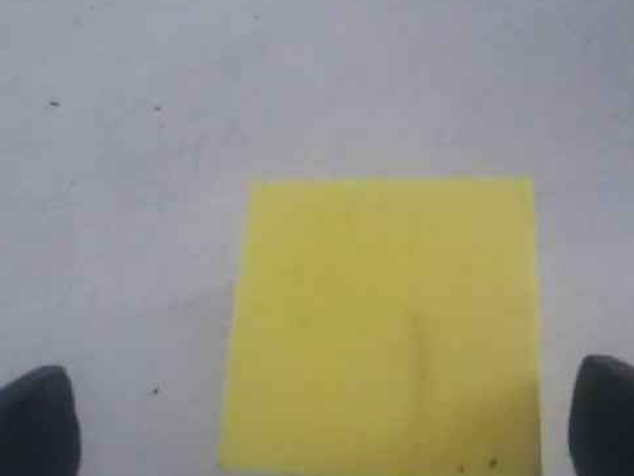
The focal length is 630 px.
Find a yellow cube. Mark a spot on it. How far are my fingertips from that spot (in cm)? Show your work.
Where the fingertips would meet: at (314, 415), depth ≈ 12.1 cm
Yellow cube: at (384, 345), depth ≈ 12.0 cm
Ahead = object depth - fingertip depth = 12.0 - 12.1 = -0.1 cm
Right of the fingertips ≈ 1.3 cm
Down from the fingertips ≈ -1.4 cm
Straight-line distance = sqrt(ahead^2 + right^2 + down^2) = sqrt((-0.1)^2 + 1.3^2 + (-1.4)^2) = 1.9 cm
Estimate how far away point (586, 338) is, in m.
0.177
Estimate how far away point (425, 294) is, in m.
0.122
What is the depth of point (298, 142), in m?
0.212
